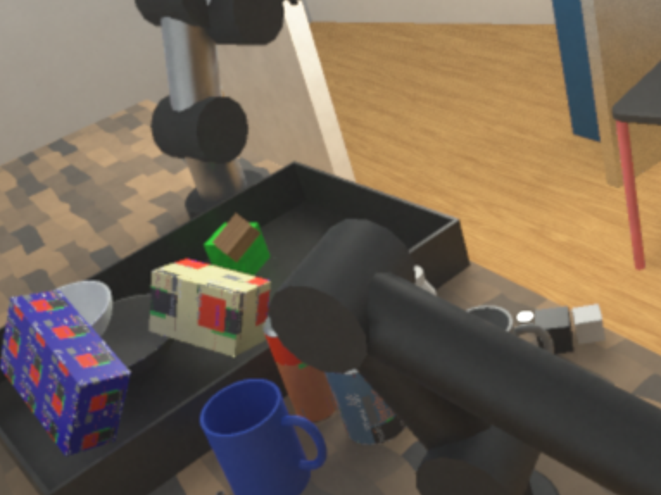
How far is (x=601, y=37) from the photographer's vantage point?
249.0 cm

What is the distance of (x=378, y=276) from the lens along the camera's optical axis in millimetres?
728

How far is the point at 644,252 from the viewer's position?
94.80 inches

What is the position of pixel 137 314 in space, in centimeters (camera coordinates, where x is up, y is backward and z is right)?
(-9.6, -132.7, -27.4)

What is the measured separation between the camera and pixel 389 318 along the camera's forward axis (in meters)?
0.702

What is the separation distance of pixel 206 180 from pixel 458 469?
90.6 centimetres

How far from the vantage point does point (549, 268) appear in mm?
2472

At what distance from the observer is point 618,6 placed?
248.8 centimetres

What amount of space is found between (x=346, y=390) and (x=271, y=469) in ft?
0.360

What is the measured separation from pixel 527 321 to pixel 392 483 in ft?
0.931

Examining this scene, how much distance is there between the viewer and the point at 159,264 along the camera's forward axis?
1421 mm

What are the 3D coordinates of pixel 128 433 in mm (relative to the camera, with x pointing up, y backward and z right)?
(-228, -1139, -246)

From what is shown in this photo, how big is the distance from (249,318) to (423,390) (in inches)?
17.23

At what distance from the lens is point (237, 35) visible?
143.0cm
